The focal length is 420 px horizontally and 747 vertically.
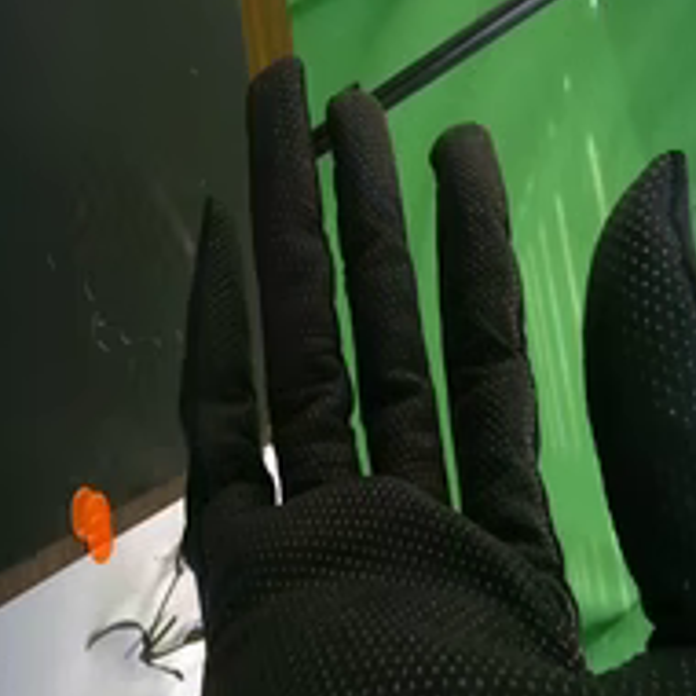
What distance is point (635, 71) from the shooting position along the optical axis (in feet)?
3.68

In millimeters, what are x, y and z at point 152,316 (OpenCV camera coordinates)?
(-121, -11, 260)

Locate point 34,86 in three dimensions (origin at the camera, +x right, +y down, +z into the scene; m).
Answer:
(-0.158, -0.074, 0.211)

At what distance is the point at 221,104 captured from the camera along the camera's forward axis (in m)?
0.36

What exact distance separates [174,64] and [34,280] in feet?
0.49

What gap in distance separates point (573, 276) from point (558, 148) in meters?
0.22

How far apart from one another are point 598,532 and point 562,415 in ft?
0.69

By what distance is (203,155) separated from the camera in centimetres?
32.6

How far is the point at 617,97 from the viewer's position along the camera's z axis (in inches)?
44.65

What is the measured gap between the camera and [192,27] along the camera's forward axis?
342mm

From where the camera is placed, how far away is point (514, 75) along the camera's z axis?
120.3 cm

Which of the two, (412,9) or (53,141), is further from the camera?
(412,9)

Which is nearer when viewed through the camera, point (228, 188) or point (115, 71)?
point (115, 71)

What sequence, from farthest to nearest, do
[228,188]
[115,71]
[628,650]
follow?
1. [628,650]
2. [228,188]
3. [115,71]

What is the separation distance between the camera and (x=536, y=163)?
3.907ft

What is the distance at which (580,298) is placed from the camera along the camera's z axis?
3.826ft

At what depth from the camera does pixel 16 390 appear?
7.34 inches

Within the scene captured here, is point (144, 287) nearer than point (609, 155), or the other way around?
point (144, 287)

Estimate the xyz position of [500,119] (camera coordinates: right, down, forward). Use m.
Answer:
(0.459, -0.388, 1.216)

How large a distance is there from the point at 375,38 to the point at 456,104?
11.11 inches

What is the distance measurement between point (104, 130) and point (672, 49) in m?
1.41

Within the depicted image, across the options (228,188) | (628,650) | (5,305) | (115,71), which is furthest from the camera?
(628,650)

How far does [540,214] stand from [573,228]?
9.4 cm
